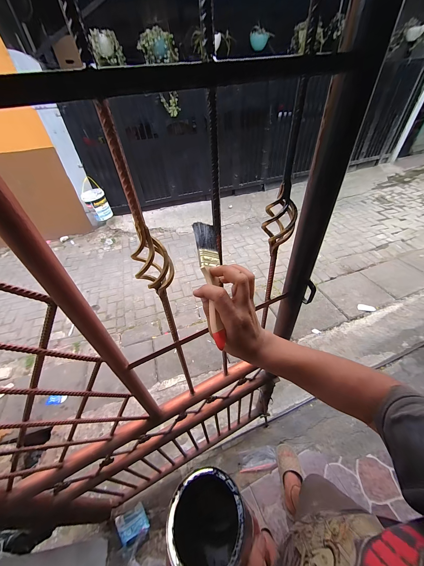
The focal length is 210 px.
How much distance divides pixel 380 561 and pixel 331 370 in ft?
0.57

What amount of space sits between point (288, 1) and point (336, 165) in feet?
3.75

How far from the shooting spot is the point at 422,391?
1.35 m

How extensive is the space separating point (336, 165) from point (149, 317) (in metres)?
2.03

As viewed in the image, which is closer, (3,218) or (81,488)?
(3,218)

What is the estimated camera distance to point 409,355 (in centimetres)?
151.1

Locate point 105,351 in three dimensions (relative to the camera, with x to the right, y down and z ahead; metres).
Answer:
(-0.187, 0.119, 0.374)

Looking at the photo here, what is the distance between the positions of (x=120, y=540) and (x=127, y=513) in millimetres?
89

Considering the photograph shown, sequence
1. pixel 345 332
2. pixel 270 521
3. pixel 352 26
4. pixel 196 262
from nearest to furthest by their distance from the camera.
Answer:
pixel 352 26
pixel 270 521
pixel 345 332
pixel 196 262

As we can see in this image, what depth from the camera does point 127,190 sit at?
24.7 centimetres

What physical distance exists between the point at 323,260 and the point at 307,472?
203.3 centimetres

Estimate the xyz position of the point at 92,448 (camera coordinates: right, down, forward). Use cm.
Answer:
(-31.7, 43.8, 56.6)

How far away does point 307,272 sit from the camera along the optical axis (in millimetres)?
508

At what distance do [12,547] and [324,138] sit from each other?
4.376 feet

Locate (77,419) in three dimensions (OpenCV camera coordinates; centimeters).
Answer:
(-29.8, 30.1, 47.3)

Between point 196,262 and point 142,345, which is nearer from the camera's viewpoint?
point 142,345

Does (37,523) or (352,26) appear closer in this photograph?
(352,26)

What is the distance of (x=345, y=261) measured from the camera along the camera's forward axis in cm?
251.1

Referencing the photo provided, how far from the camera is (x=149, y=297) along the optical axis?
222.5 cm

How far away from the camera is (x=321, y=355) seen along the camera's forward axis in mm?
318

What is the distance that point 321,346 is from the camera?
1697 millimetres

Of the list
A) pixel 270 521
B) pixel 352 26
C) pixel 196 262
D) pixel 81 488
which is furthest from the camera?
pixel 196 262

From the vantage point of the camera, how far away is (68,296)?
0.951 ft
